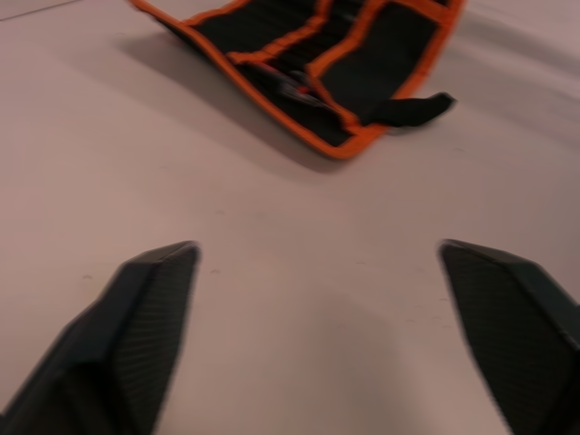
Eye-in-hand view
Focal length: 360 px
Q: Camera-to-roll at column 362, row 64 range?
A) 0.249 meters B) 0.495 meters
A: A)
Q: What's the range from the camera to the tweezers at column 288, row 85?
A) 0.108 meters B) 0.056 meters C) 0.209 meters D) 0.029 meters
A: C)
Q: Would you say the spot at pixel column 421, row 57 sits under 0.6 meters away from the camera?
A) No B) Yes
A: B)
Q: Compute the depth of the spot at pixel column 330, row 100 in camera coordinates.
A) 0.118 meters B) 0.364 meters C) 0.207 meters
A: C)
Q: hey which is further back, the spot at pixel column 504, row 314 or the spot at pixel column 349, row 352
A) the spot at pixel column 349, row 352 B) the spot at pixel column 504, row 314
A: A)
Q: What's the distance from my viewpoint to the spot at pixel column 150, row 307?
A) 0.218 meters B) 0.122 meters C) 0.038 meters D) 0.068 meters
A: D)
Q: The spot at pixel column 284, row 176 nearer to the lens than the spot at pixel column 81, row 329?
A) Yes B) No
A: B)
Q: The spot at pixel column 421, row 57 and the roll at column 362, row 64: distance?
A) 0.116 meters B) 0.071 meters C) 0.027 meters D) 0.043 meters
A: D)
